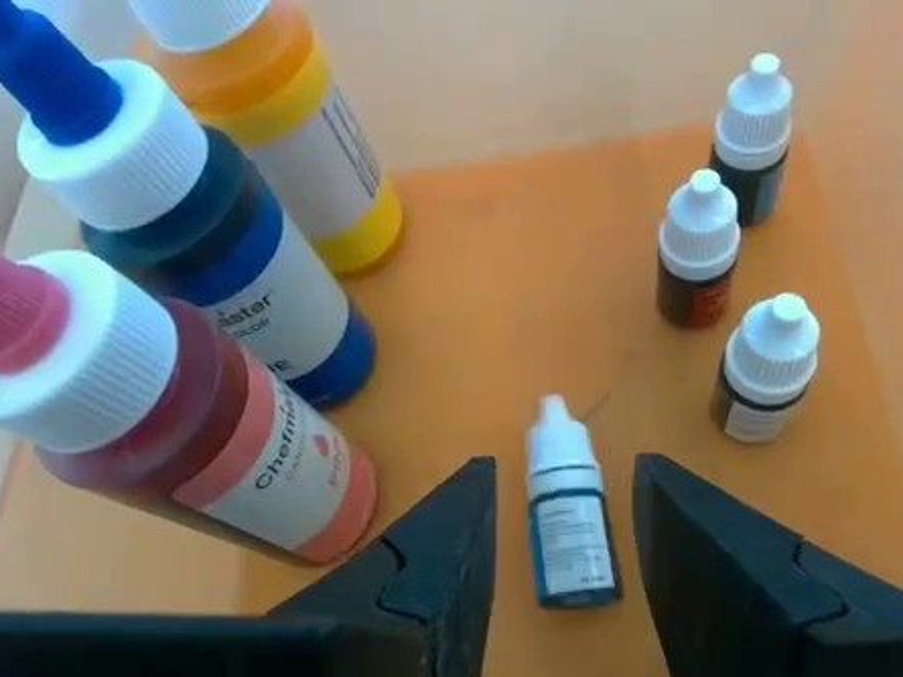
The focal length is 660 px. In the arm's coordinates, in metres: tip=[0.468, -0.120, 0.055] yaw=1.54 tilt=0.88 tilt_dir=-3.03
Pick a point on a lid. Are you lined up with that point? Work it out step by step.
Lid: at (699, 230)
Going straight down, the gripper lands at: (562, 541)
Error right in the image ≈ 0.035 m
Error up in the image ≈ 0.061 m
Image right, in the arm's axes = (cos(yaw), sin(yaw)) = (cos(1.54), sin(1.54)) = (0.031, 1.000)
Image up, in the arm's axes = (-sin(yaw), cos(yaw)) = (-1.000, 0.031)
Move = error right × image right + error up × image up = 0.035 × (0.031, 1.000) + 0.061 × (-1.000, 0.031) = (-0.060, 0.037) m
New position = tip + move = (0.468, -0.120) + (-0.060, 0.037) = (0.408, -0.083) m
Distance to move = √((-0.060)² + 0.037²) = 0.070 m
Lined up (within 0.02 m)? 0.070 ≥ 0.02, so no
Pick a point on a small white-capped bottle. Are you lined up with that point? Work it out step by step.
Small white-capped bottle: at (772, 351)
Going straight down, the gripper lands at: (562, 541)
Error right in the image ≈ 0.044 m
Error up in the image ≈ 0.028 m
Image right, in the arm's axes = (cos(yaw), sin(yaw)) = (cos(1.54), sin(1.54)) = (0.031, 1.000)
Image up, in the arm's axes = (-sin(yaw), cos(yaw)) = (-1.000, 0.031)
Move = error right × image right + error up × image up = 0.044 × (0.031, 1.000) + 0.028 × (-1.000, 0.031) = (-0.027, 0.045) m
New position = tip + move = (0.468, -0.120) + (-0.027, 0.045) = (0.441, -0.075) m
Distance to move = √((-0.027)² + 0.045²) = 0.052 m
Lined up (within 0.02 m)? 0.052 ≥ 0.02, so no
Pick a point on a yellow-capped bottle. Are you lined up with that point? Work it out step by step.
Yellow-capped bottle: at (234, 51)
Going straight down, the gripper lands at: (562, 541)
Error right in the image ≈ -0.059 m
Error up in the image ≈ 0.087 m
Image right, in the arm's axes = (cos(yaw), sin(yaw)) = (cos(1.54), sin(1.54)) = (0.031, 1.000)
Image up, in the arm's axes = (-sin(yaw), cos(yaw)) = (-1.000, 0.031)
Move = error right × image right + error up × image up = -0.059 × (0.031, 1.000) + 0.087 × (-1.000, 0.031) = (-0.089, -0.056) m
New position = tip + move = (0.468, -0.120) + (-0.089, -0.056) = (0.379, -0.176) m
Distance to move = √((-0.089)² + (-0.056)²) = 0.105 m
Lined up (within 0.02 m)? 0.105 ≥ 0.02, so no
